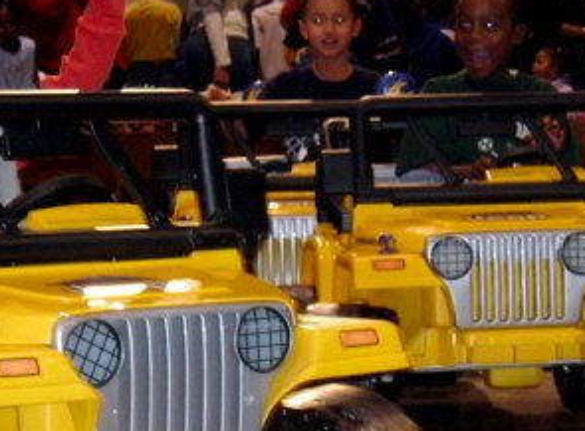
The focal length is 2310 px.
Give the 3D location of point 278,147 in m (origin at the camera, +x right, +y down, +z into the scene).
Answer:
(-0.09, -0.41, 14.26)

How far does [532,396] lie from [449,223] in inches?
59.2

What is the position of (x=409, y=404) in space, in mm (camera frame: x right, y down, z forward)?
(448, 721, 8884)

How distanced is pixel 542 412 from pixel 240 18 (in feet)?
26.8

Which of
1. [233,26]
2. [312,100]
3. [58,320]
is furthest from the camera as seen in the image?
[233,26]

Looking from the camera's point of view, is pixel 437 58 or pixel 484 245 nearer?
pixel 484 245

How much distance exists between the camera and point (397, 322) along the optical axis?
300 inches

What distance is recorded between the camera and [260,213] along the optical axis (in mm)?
5651

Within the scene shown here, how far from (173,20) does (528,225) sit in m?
9.79

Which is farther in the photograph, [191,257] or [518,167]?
[518,167]

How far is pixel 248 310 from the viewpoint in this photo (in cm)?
503

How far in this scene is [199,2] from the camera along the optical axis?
15.9 metres

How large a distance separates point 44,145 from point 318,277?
9.37 feet

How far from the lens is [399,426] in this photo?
516 centimetres

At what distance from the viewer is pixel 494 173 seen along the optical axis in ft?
27.5

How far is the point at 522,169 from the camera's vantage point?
27.7ft

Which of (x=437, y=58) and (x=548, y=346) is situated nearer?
(x=548, y=346)

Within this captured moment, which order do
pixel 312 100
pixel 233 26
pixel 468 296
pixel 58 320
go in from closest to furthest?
pixel 58 320 → pixel 468 296 → pixel 312 100 → pixel 233 26

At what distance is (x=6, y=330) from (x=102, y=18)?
172cm

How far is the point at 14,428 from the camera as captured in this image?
511cm

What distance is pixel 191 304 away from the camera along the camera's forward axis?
4939 millimetres

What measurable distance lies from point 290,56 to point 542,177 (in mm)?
7465

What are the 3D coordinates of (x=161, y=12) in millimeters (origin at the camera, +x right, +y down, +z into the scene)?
(-965, -1493, 17065)
